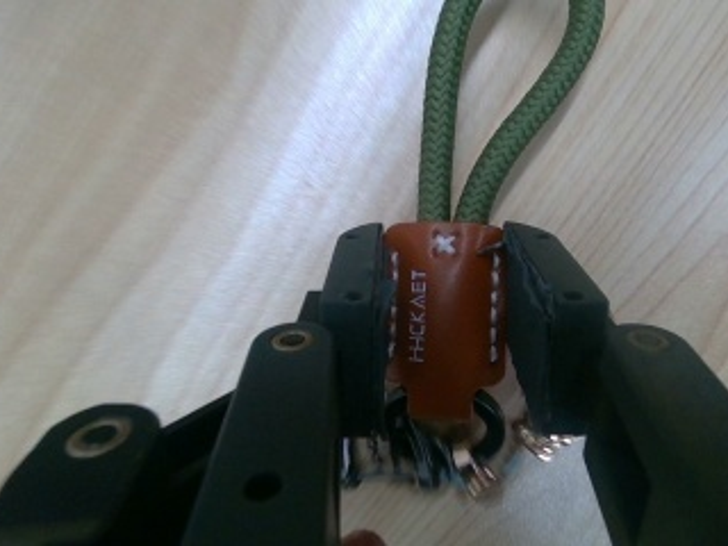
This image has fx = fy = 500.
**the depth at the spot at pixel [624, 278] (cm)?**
11.5 cm.

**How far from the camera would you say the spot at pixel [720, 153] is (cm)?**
11.0 cm.

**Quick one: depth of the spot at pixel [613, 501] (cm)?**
6.8 cm.

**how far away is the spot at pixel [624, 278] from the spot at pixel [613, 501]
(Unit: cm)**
6.3 cm.

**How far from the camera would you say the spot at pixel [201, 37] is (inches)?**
4.7 in.

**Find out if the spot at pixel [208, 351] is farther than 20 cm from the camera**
No.

